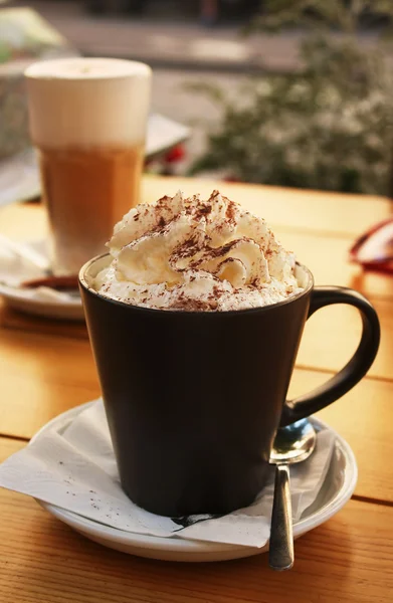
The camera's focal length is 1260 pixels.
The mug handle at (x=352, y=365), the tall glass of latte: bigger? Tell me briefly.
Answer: The tall glass of latte.
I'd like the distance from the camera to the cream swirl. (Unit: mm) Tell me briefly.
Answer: Maybe 536 mm.
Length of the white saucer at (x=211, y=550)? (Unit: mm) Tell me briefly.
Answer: Probably 122 mm.
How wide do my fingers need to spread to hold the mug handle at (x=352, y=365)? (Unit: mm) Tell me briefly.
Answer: About 36 mm.
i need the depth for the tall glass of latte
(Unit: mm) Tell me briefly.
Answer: That's 847 mm.
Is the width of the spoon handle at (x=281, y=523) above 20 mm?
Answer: no
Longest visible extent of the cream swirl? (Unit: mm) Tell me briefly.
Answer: Approximately 79 mm.
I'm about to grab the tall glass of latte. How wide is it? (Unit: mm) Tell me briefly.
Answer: Around 74 mm across.
